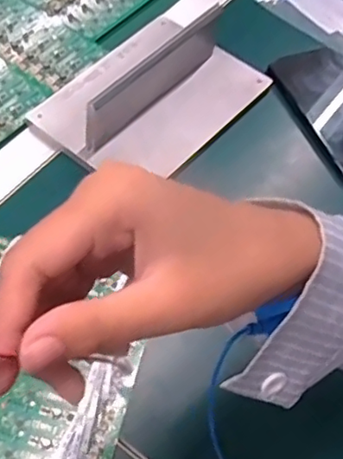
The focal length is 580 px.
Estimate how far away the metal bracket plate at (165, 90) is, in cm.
53.1
